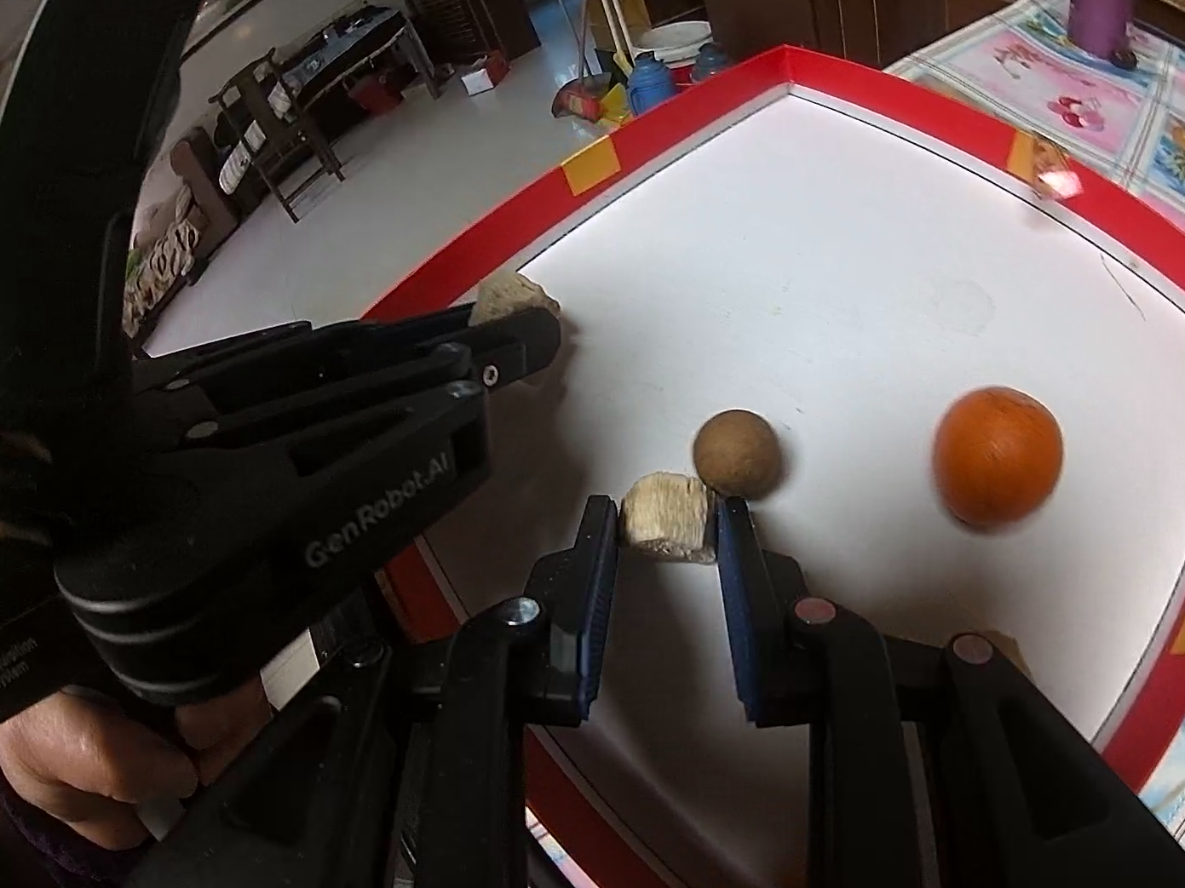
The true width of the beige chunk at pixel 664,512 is 2 cm.
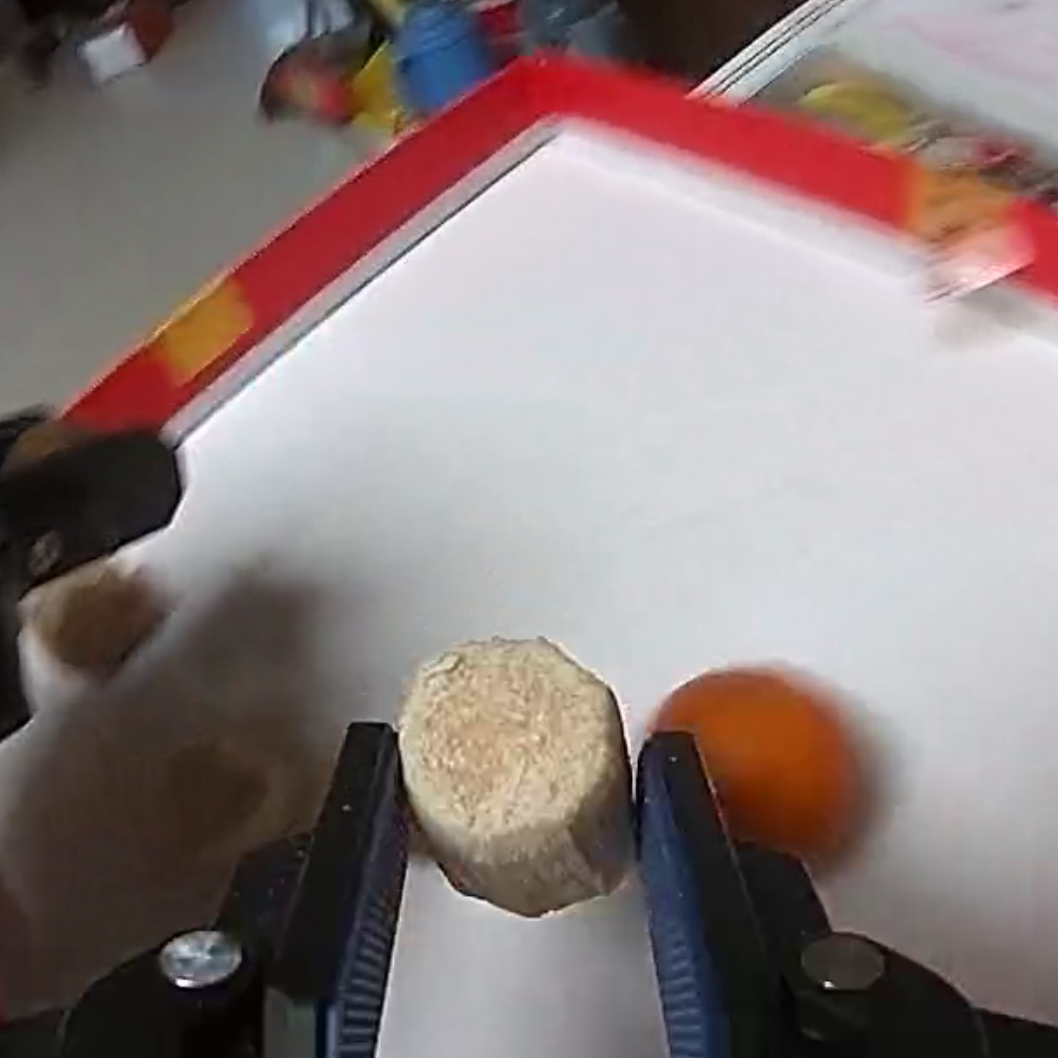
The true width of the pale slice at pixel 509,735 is 2 cm.
